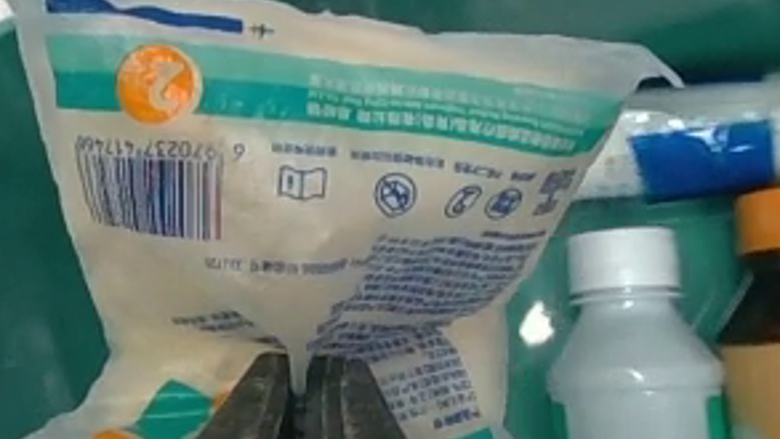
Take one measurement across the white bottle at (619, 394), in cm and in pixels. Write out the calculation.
Physical size ≈ 4.1 cm
Endpoints: (555, 400), (720, 386)
Size in pixels = √((720 - 555)² + (400 - 386)²) = 166 px
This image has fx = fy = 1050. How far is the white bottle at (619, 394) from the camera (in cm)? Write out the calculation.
Distance = focal length × physical size / size in pixels = 1050 × 4.1 / 166 = 25.9 cm
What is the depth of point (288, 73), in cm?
12.6
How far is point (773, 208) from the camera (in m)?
0.272
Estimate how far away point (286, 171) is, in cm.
12.7
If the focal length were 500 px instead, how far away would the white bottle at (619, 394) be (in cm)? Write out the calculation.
Distance = focal length × physical size / size in pixels = 500 × 4.1 / 166 = 12.3 cm
